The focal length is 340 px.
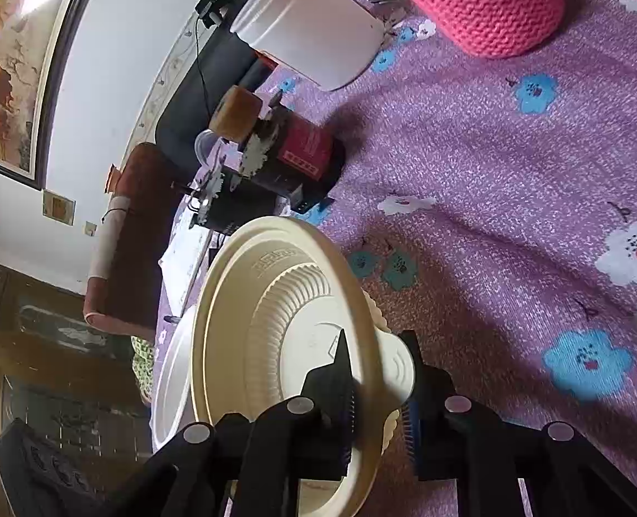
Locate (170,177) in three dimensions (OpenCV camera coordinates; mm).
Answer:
(-786, -408, 1634)

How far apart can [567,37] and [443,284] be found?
5.56 inches

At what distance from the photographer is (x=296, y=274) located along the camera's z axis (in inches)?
6.90

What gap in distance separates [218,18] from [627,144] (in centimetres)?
141.4

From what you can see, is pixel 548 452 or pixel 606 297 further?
pixel 606 297

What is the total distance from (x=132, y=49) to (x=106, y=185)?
69.7cm

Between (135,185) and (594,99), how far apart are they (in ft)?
5.74

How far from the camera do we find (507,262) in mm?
111

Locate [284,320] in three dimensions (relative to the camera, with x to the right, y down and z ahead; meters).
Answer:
(-0.020, 0.035, 0.194)

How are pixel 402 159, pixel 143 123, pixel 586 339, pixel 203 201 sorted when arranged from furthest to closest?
1. pixel 143 123
2. pixel 203 201
3. pixel 402 159
4. pixel 586 339

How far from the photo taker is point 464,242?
0.417 ft

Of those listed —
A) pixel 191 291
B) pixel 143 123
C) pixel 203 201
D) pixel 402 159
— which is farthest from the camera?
pixel 143 123

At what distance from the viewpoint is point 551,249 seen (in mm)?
102

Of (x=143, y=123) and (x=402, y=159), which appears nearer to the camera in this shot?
(x=402, y=159)

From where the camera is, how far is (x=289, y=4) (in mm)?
195

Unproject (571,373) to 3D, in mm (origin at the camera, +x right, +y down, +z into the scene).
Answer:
(76, 37, 79)

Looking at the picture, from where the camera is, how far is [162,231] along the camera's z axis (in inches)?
58.61

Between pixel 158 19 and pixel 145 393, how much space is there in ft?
7.83

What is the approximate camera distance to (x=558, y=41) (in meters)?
0.11

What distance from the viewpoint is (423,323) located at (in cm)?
13.9

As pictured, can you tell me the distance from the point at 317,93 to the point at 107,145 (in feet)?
6.29

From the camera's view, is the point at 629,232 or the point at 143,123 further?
the point at 143,123

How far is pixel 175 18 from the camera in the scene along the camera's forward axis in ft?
3.73
